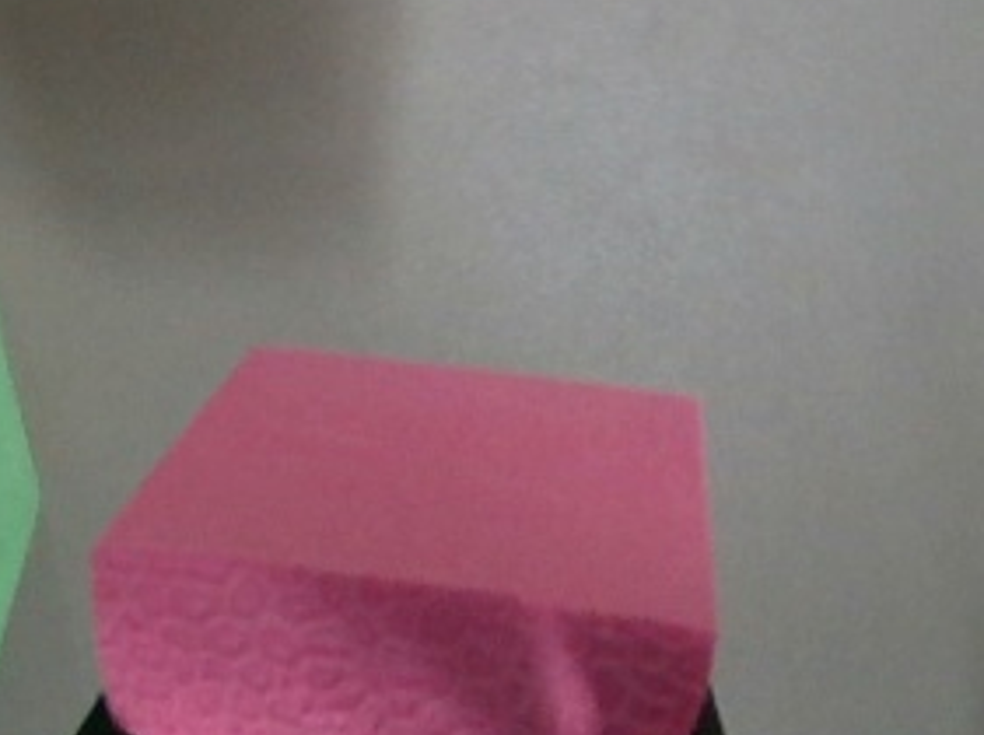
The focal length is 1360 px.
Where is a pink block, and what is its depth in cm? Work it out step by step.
Pixel: (407, 593)
Endpoints: (112, 706), (697, 710)
Size in pixels = sqrt((697 - 112)^2 + (710 - 706)^2) = 585 px
Real size: about 5.5 cm
Distance from the camera = focal length * real size / size in pixels = 1360 * 5.5 / 585 = 12.8 cm
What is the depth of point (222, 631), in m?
0.125
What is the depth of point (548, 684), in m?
0.122
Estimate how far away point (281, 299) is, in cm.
29.3
